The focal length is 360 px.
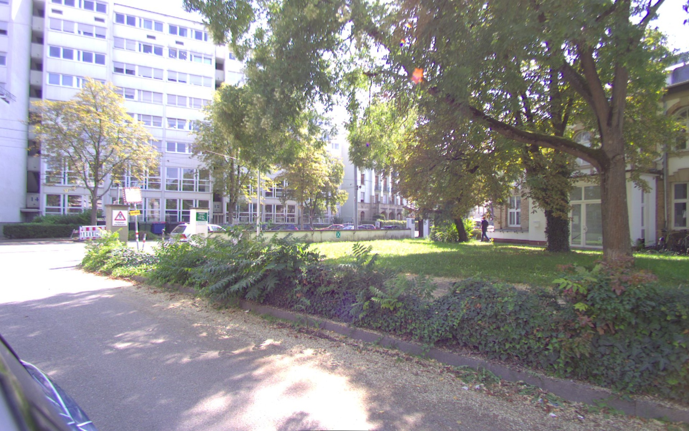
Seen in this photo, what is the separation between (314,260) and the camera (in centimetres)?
499

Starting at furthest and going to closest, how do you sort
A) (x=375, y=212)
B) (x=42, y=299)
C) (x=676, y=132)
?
(x=375, y=212), (x=676, y=132), (x=42, y=299)

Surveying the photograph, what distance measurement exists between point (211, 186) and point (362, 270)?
1550 inches

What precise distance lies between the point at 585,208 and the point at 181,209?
4041 cm

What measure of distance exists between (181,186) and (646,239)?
44239mm

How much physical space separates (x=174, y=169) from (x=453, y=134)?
1520 inches

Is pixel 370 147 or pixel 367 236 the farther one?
pixel 367 236

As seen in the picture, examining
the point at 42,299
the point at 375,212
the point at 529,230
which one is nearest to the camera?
the point at 42,299

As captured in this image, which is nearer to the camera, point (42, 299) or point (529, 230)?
point (42, 299)

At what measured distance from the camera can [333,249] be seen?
649 inches

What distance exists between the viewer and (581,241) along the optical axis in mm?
20938

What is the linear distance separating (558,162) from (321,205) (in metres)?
40.8

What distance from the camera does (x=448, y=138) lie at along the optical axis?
12.8 metres

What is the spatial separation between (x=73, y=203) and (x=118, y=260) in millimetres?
41063

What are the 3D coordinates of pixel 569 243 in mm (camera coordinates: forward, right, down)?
(14482, 9313, 1150)

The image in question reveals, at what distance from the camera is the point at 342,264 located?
10.4 meters

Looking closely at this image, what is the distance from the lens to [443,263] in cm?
993

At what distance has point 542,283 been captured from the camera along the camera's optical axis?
6.86m

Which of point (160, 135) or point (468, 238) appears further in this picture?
point (160, 135)

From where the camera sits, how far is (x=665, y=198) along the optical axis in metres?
17.3

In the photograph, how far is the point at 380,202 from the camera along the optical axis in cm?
7256

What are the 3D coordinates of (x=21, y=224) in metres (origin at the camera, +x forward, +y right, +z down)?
(35.88, -31.80, 0.96)

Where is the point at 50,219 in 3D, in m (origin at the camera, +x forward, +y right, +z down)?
(34.83, -28.08, 0.49)
